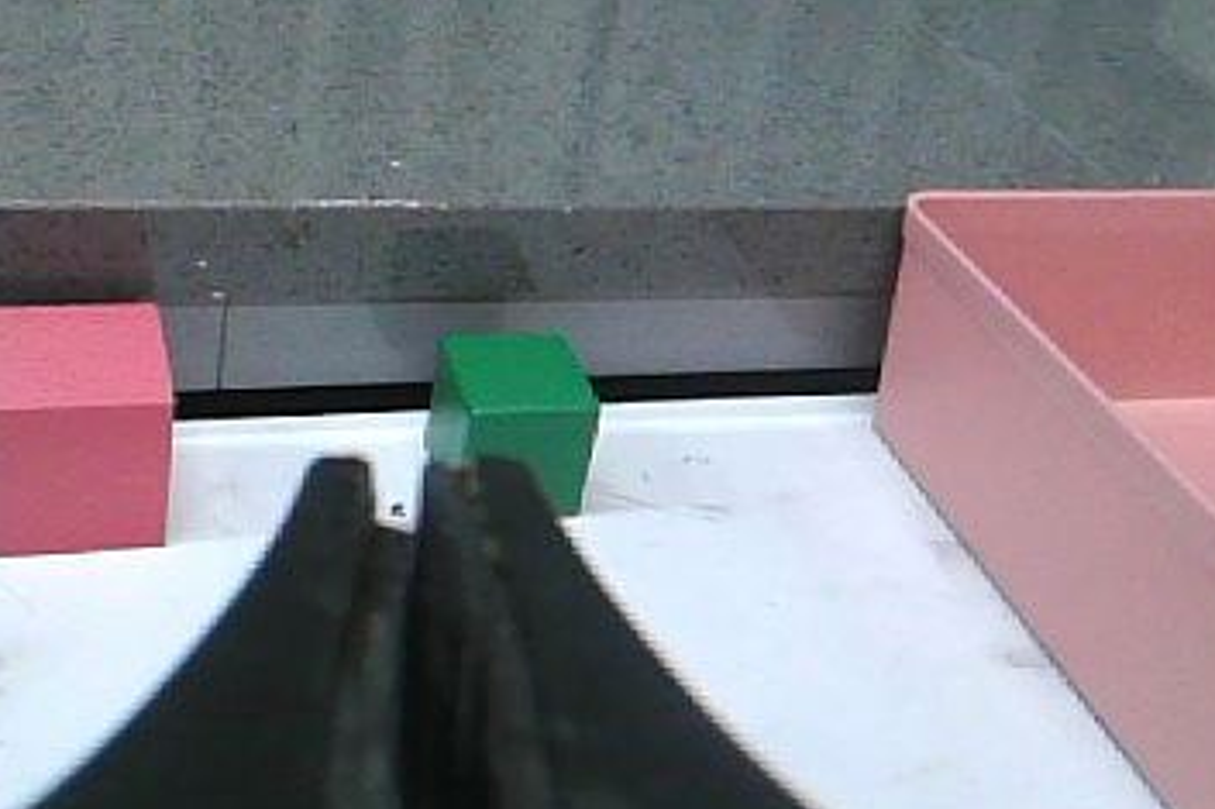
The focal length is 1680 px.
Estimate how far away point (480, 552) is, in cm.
10.5
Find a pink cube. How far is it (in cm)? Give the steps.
Pixel: (77, 376)
Edge pixels: (75, 309), (81, 550)
Size in the image = sqrt((81 - 75)**2 + (550 - 309)**2) = 241 px
Real size ~ 8.1 cm
Distance from the camera = focal length * real size / size in the image = 1680 * 8.1 / 241 = 56.5 cm
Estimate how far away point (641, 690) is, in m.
0.087
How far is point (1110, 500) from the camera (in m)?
0.535
